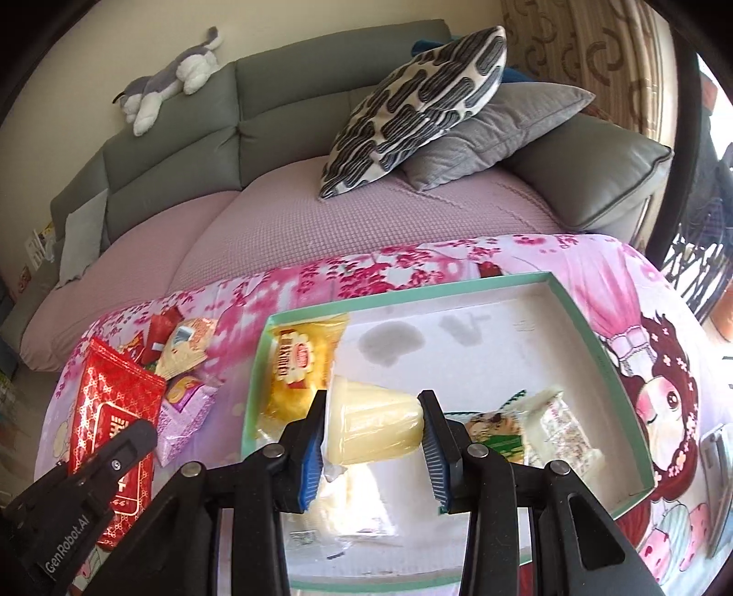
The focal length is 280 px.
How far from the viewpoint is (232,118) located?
721 millimetres

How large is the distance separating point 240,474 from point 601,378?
257 millimetres

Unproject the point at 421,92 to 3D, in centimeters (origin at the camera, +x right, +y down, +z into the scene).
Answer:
(7.4, -33.8, 30.6)

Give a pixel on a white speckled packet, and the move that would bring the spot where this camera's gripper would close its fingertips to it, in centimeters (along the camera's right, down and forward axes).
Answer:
(566, 427), offset (13.6, 3.6, 2.5)

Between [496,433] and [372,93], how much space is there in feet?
1.789

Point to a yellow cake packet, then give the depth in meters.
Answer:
(303, 367), 0.195 meters

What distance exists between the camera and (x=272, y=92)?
2.204 feet

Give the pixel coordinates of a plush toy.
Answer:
[170,78]

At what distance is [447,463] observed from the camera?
7.2 cm

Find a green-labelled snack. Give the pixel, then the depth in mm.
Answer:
[497,433], 154 mm

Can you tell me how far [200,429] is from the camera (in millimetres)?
220

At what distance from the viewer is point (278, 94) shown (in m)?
0.675

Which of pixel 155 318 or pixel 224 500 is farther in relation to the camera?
pixel 155 318

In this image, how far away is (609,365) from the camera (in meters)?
0.168

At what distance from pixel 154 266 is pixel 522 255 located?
731 mm

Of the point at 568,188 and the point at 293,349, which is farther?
the point at 568,188

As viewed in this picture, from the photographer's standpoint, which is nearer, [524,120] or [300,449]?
[300,449]

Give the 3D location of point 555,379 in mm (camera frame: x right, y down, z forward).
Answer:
(156, 48, 199)

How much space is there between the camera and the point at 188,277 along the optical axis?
1.414 ft

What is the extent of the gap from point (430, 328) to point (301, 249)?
0.798 feet

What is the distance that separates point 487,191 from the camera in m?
0.408

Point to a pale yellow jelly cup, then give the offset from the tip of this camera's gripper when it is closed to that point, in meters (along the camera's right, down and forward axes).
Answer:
(374,424), offset (0.000, -0.001, -0.035)

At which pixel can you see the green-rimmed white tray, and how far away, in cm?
(591, 339), 19.1 cm
